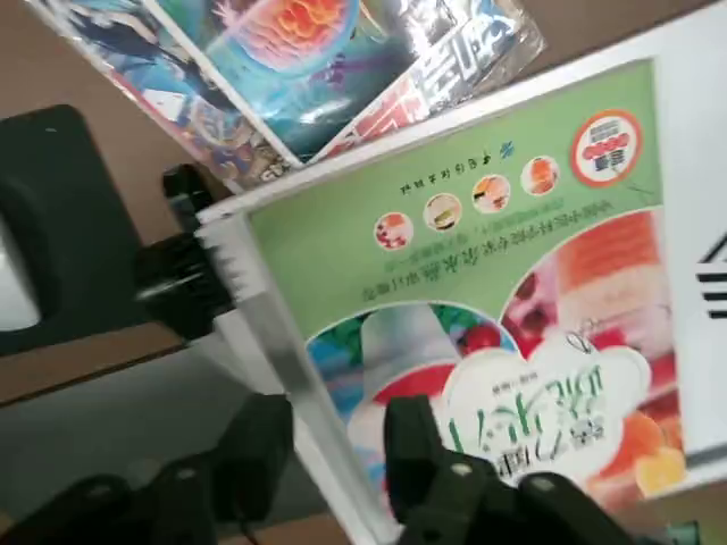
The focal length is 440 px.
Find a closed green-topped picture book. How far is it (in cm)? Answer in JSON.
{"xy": [456, 215], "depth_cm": 18.4}
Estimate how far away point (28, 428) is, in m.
0.377
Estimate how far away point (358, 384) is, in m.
0.208
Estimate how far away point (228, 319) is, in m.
0.206
